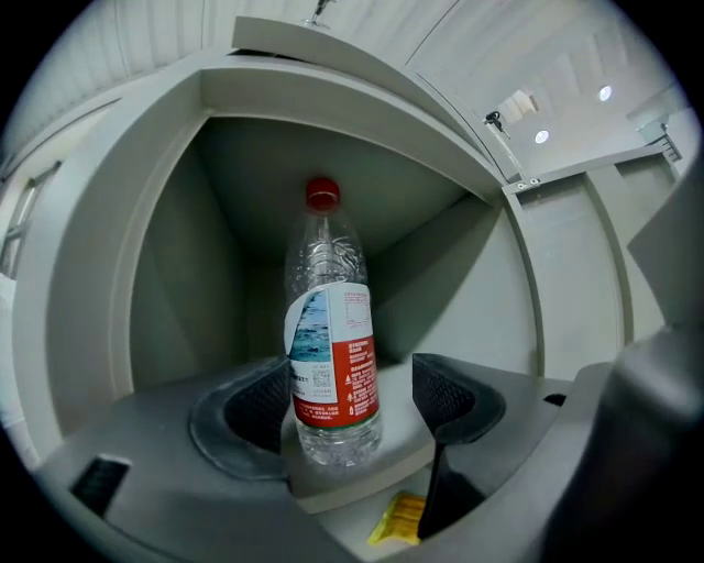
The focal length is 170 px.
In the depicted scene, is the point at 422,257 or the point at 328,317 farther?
the point at 422,257

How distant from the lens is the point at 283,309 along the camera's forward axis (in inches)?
14.86

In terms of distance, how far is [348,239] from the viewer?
12.2 centimetres

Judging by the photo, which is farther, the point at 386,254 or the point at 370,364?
the point at 386,254

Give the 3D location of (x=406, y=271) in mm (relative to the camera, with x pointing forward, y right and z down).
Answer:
(283, 95, -16)

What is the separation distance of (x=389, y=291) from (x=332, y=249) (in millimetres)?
236

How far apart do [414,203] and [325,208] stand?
12.2 centimetres

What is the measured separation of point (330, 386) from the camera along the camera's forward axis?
0.085m

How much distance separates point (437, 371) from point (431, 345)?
200mm

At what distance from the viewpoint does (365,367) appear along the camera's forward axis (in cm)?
9.6

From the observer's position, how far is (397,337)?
30.3 centimetres

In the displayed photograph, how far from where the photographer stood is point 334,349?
0.090 metres

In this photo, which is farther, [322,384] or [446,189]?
[446,189]

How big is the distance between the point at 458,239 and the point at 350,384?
0.211 meters

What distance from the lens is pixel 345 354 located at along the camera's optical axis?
9.1cm

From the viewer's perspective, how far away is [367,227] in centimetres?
23.9

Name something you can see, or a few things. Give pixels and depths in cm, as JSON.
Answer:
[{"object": "upright bottle", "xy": [331, 320], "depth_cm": 9.4}]

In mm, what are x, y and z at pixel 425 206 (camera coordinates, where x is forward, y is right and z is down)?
(195, 94, -96)
